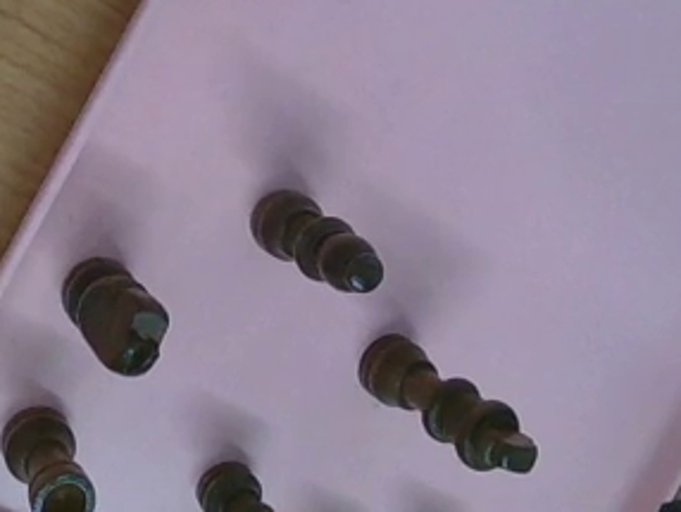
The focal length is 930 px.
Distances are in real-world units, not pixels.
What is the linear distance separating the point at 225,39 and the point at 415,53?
0.051 m

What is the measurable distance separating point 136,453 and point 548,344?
4.91 inches

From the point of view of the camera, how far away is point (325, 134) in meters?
0.228

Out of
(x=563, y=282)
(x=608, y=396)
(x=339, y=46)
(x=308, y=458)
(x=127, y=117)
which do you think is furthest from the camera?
(x=608, y=396)

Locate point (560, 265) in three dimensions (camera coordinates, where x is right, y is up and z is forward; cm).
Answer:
(6.1, -0.2, 27.5)

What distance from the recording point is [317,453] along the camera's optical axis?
0.824 ft

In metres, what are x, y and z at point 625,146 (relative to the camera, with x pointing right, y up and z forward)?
(0.079, 0.031, 0.275)

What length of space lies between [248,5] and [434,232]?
7.9cm

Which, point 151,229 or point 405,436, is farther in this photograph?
point 405,436

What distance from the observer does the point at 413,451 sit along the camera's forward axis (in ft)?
0.876

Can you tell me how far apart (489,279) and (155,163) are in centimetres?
10.3

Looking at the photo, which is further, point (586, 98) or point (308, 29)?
point (586, 98)

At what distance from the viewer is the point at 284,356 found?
23.8cm

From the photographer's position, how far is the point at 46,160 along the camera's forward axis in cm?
19.8

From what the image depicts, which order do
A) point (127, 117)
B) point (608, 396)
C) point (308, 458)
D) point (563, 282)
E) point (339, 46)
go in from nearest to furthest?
1. point (127, 117)
2. point (339, 46)
3. point (308, 458)
4. point (563, 282)
5. point (608, 396)

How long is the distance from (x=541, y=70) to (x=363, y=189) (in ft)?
0.198

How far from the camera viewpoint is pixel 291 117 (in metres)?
0.222

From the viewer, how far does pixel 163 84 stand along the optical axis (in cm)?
20.4

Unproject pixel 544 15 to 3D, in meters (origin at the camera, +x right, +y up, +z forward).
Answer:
(0.052, 0.063, 0.251)

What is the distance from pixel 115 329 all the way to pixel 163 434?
0.054 metres

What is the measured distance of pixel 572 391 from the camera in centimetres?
29.0

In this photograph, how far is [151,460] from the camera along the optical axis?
0.745ft
